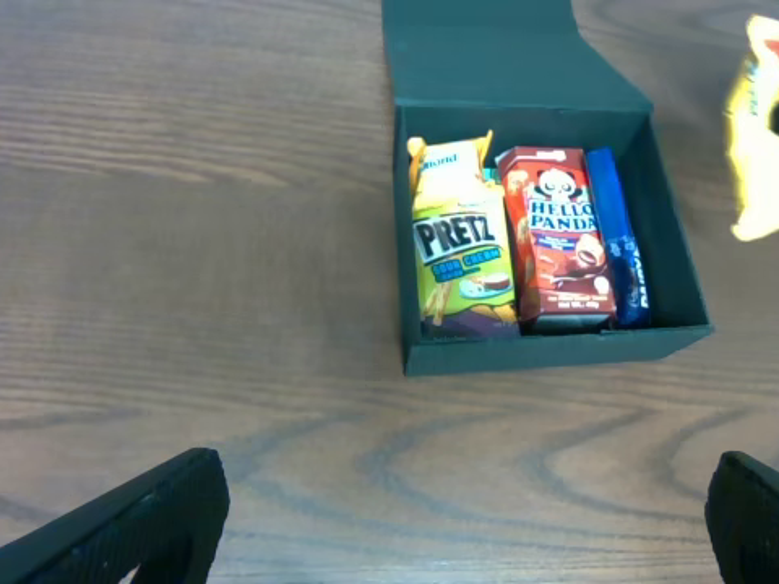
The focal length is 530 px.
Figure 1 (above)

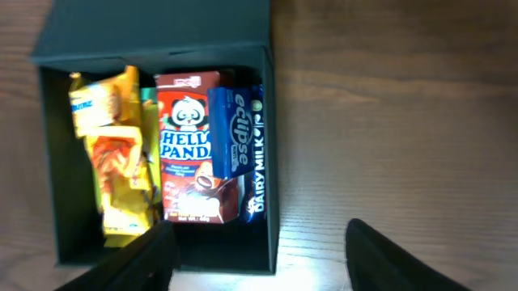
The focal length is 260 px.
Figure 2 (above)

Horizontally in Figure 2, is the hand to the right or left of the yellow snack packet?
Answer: right
